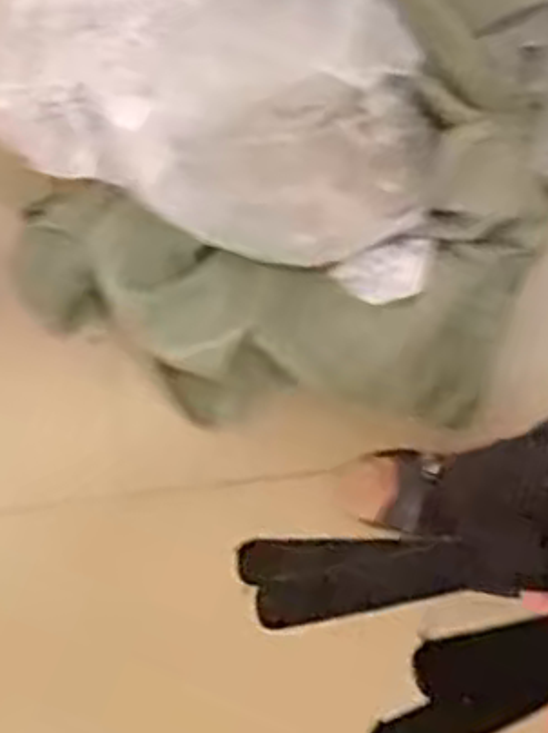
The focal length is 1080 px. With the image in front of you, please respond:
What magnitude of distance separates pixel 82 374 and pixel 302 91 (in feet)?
1.321

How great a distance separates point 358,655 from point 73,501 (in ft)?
1.171

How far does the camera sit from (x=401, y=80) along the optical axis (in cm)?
103.7

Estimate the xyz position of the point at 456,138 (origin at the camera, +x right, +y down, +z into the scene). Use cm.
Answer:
(17.4, -21.6, 100.9)

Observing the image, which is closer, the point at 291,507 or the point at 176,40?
the point at 176,40

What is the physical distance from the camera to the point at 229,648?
4.079 ft

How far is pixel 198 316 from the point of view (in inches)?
43.13

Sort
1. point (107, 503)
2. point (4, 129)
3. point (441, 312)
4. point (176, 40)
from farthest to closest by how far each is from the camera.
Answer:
1. point (107, 503)
2. point (441, 312)
3. point (4, 129)
4. point (176, 40)

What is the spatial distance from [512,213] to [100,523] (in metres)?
0.562

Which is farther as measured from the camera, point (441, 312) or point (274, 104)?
point (441, 312)

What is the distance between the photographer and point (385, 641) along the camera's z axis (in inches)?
49.26

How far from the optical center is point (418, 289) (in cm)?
110.9

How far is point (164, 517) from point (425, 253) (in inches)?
16.18

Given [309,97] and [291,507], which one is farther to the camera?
[291,507]

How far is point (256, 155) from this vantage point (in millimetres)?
1021

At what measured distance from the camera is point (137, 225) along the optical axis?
1081 millimetres

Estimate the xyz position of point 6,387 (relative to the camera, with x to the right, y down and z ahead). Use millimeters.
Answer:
(-287, 20, 1202)

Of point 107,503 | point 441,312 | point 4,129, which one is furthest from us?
point 107,503

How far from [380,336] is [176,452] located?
26.1cm

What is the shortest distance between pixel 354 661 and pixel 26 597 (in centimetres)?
36.6

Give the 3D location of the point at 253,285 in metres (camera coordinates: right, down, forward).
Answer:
(-0.021, -0.082, 1.099)

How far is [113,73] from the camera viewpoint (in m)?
0.910

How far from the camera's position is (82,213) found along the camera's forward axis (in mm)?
1118
